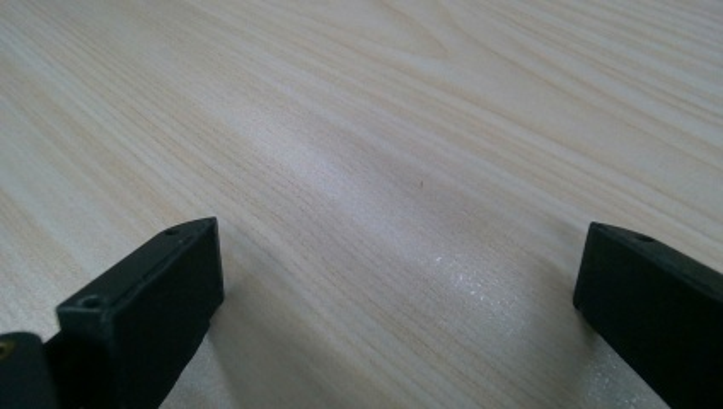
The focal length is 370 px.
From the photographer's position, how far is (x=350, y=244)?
0.342 feet

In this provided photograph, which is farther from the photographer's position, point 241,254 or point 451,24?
point 451,24

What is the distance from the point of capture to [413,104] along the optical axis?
127mm

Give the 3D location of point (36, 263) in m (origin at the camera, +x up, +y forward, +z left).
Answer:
(-0.016, 0.102, 0.090)

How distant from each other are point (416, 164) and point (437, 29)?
0.211 ft

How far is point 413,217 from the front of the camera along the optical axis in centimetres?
10.8

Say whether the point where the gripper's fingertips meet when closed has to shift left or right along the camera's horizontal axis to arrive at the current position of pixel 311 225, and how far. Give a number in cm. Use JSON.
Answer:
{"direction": "left", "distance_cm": 2.3}

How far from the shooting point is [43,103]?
129 mm

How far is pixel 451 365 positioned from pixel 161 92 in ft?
0.420

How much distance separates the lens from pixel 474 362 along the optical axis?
90 mm

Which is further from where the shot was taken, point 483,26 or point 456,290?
point 483,26

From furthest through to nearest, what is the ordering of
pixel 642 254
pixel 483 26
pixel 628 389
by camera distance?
pixel 483 26, pixel 628 389, pixel 642 254

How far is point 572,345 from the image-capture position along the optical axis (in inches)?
3.62

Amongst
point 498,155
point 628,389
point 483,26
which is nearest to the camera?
point 628,389

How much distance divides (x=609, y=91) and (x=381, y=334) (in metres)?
0.116

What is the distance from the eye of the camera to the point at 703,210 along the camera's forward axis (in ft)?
0.356

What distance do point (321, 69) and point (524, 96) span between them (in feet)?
0.238

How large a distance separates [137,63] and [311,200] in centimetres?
9.0

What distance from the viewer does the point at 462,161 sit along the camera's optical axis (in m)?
0.117

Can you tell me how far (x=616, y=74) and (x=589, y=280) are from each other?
3.69 inches

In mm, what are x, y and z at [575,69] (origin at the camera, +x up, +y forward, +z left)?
(50, 135, -79)

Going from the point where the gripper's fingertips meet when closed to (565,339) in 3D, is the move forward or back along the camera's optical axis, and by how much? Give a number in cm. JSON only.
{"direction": "back", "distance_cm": 2.0}

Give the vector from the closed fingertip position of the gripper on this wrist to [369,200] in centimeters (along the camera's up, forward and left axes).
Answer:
(0.8, -0.2, 0.6)

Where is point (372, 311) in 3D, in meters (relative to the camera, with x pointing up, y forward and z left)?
(-0.028, 0.096, -0.003)

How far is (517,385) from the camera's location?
0.287 feet

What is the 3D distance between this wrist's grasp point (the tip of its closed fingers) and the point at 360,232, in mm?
11
